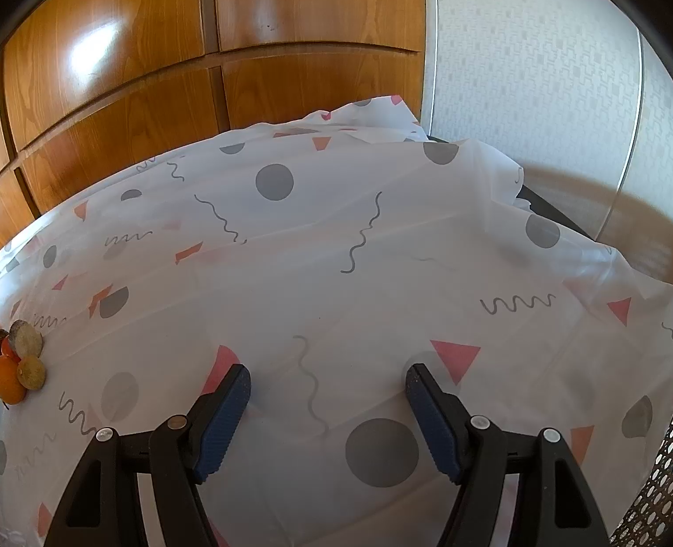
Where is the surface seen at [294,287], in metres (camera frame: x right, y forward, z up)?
(-0.023, 0.149, -0.008)

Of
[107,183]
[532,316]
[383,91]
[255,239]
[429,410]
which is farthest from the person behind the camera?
[383,91]

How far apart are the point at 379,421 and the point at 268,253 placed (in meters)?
0.121

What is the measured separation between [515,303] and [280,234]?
162mm

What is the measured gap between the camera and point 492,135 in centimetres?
34.7

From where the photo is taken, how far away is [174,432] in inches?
2.23

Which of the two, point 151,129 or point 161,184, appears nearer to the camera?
point 161,184

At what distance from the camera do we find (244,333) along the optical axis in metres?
0.127

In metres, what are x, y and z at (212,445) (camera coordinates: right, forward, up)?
(-0.036, 0.061, -0.050)

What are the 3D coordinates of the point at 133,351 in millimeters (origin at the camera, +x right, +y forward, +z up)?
(-113, 115, -42)

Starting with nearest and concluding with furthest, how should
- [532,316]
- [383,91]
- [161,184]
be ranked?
[532,316] < [161,184] < [383,91]

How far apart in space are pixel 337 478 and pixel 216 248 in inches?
6.38

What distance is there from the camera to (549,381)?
100 mm

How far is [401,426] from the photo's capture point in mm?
94

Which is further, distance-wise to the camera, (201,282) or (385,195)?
(385,195)

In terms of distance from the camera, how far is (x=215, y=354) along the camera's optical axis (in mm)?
118

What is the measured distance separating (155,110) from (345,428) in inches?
16.91

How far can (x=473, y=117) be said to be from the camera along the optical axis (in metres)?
0.365

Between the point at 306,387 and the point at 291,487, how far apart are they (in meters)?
0.044

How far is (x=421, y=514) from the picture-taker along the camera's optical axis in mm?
65

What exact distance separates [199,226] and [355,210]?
0.127 metres

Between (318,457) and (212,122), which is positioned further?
(212,122)

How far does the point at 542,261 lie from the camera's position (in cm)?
16.3
